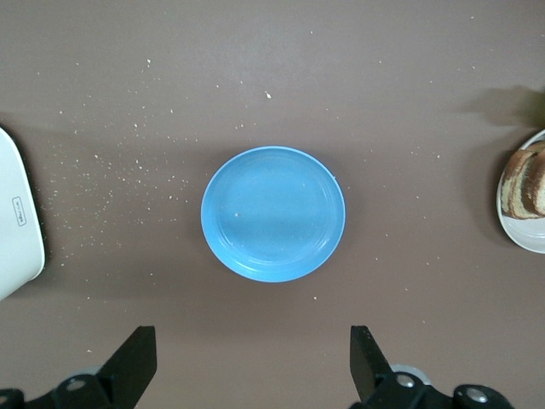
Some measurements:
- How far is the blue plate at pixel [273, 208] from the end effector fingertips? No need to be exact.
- 311 mm
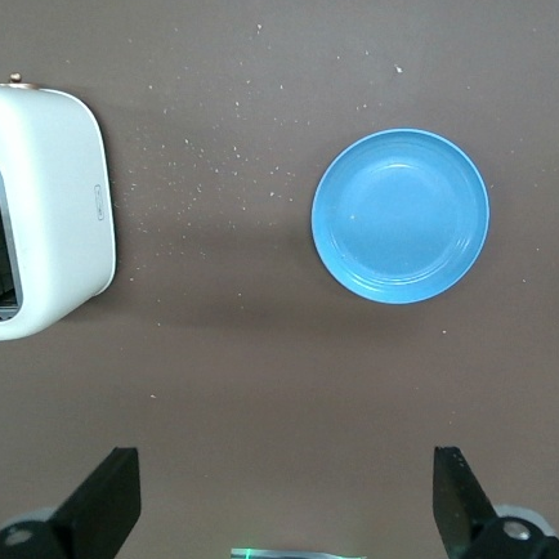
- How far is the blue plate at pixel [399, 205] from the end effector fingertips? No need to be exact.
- 440 mm
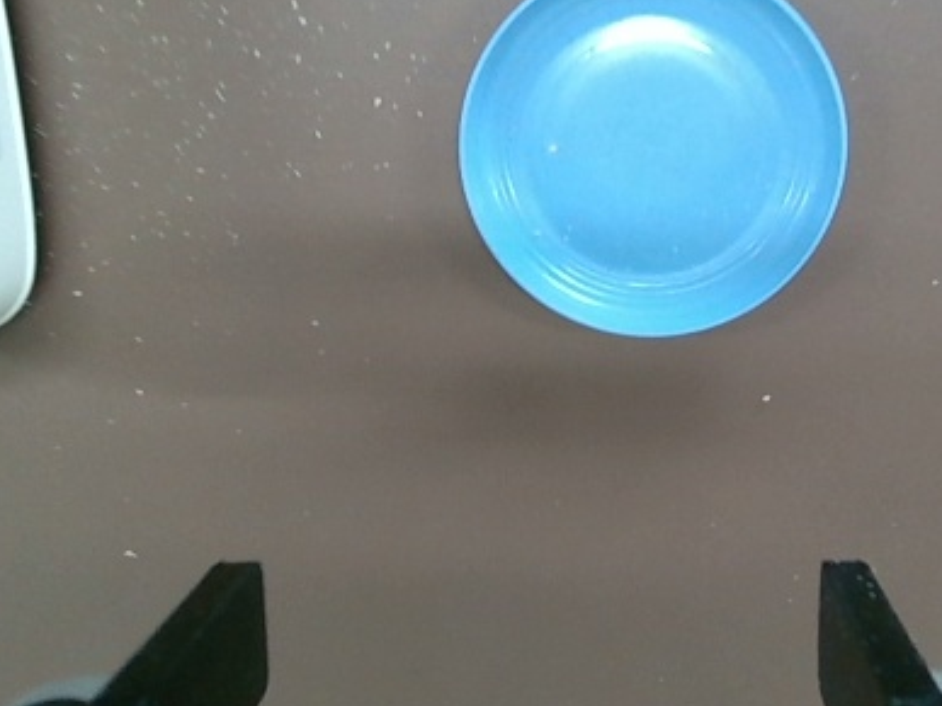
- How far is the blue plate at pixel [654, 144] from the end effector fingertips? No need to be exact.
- 351 mm
